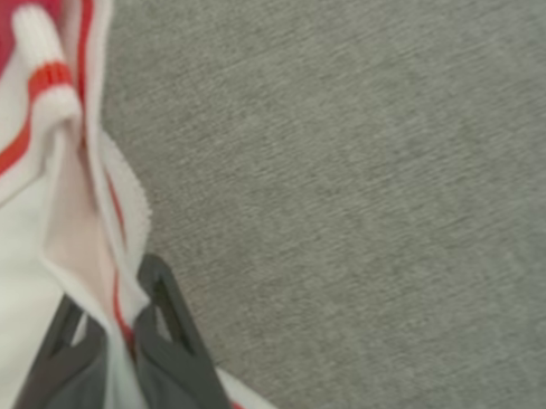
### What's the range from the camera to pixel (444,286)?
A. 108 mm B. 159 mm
B.

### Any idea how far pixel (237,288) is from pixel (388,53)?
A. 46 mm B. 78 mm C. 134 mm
B.

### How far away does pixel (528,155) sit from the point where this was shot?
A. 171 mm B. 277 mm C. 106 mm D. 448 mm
A.

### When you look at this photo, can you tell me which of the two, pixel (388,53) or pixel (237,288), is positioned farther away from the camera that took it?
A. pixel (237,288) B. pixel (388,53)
B.

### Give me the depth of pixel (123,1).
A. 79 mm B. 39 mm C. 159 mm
C.

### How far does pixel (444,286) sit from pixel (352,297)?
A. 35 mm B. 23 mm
B.

